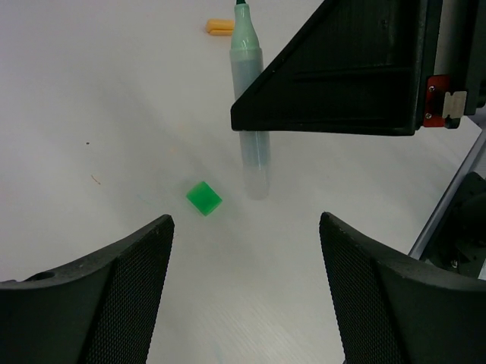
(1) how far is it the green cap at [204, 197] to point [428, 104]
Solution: About 23.9 centimetres
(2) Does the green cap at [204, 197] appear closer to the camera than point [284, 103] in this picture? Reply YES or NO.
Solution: NO
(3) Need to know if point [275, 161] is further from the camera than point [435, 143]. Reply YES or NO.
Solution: NO
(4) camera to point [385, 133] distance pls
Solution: About 11.8 centimetres
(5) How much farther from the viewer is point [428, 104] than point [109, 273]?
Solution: About 3.2 centimetres
